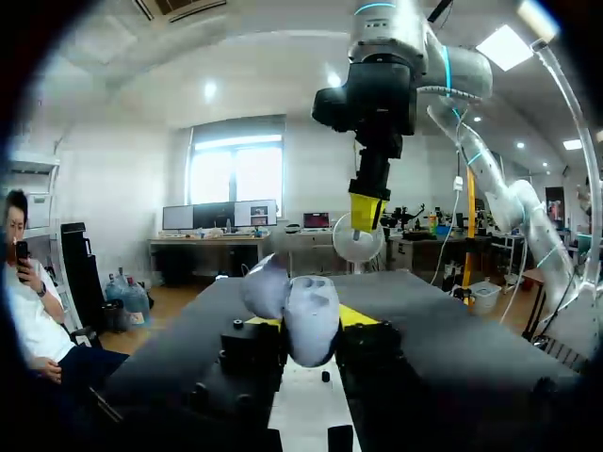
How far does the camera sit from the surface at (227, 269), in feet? Around 8.5 feet
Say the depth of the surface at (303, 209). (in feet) Around 8.9 feet
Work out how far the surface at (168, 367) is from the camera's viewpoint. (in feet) Around 0.6 feet
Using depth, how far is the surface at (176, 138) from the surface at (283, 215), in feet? Around 7.7 feet
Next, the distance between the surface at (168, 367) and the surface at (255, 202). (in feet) Around 7.8 feet
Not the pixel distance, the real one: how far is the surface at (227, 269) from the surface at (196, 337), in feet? Around 8.3 feet
